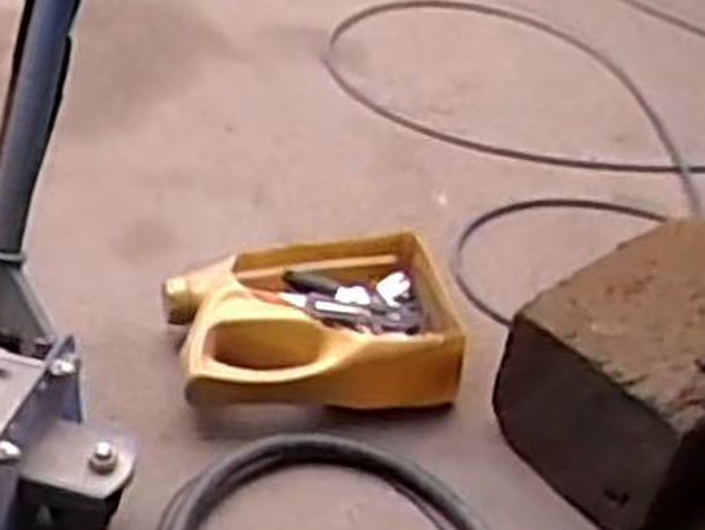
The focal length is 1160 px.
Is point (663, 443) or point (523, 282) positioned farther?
point (523, 282)

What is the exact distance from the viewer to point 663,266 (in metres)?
1.197

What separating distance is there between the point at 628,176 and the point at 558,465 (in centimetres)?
62.1

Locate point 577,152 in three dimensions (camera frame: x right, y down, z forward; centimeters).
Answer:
(31.9, -15.9, 167.5)

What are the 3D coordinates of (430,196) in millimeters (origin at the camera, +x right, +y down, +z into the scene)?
(102, -89, 1537)

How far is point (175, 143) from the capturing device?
1.578 meters

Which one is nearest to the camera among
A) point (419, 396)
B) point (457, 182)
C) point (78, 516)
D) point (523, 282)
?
point (78, 516)

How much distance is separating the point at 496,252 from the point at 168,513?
1.947 feet

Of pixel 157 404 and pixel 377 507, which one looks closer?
pixel 377 507

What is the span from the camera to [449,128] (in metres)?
1.708

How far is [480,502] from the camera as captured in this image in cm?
111.1

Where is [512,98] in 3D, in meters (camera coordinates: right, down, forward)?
(0.242, -0.252, 1.791)

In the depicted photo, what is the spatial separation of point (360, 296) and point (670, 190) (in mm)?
571

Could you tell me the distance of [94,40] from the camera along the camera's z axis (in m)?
1.806

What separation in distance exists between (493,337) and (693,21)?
1.075 metres

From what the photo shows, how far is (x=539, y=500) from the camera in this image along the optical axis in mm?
1123

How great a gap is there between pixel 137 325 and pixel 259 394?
241 millimetres

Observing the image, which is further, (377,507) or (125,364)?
(125,364)

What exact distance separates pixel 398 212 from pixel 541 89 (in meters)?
0.444

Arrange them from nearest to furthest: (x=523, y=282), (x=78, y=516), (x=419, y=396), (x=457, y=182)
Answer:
(x=78, y=516), (x=419, y=396), (x=523, y=282), (x=457, y=182)

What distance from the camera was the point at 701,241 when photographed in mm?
1248

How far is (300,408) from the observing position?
1167 mm

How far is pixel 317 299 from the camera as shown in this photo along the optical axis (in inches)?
49.28
